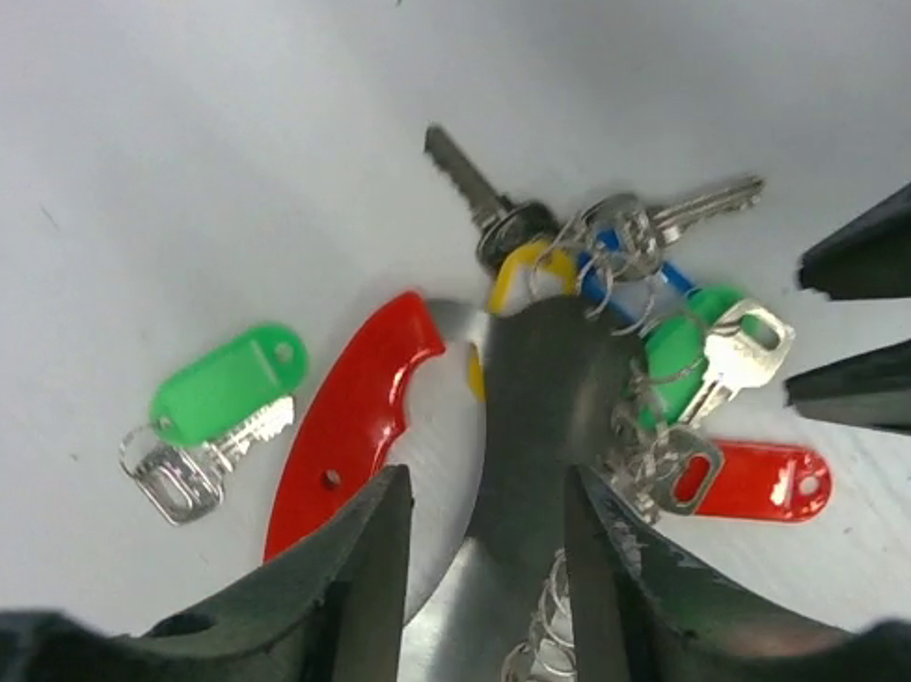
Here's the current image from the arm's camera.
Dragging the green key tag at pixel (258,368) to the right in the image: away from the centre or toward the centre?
toward the centre

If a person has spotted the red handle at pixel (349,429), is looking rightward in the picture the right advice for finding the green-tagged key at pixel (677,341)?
yes

